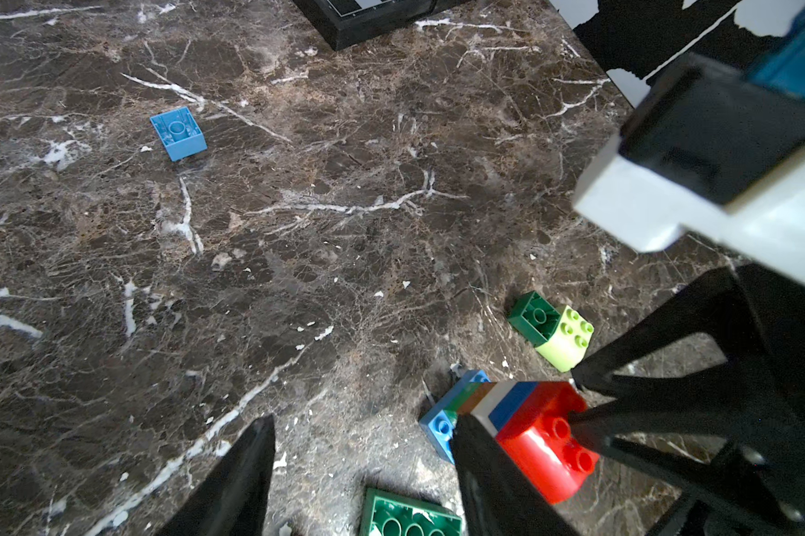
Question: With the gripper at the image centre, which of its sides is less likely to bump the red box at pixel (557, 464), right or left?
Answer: Left.

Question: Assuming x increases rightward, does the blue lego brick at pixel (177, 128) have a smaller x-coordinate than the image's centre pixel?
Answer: Yes.

